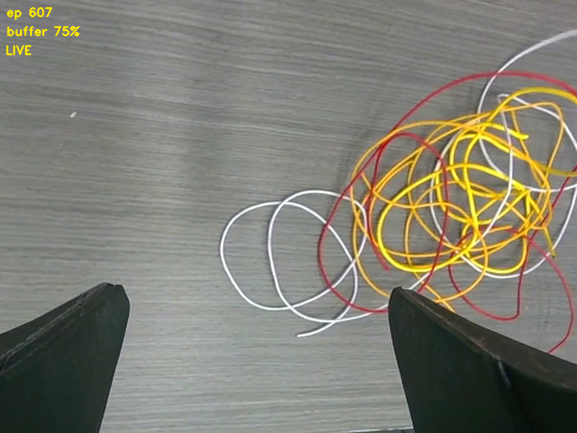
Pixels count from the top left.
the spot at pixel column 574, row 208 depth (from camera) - 395 mm.
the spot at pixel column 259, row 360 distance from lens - 326 mm.
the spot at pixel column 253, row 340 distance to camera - 322 mm.
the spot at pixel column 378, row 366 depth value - 358 mm.
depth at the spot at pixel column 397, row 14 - 321 mm.
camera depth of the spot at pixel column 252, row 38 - 293 mm.
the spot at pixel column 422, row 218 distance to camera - 350 mm.
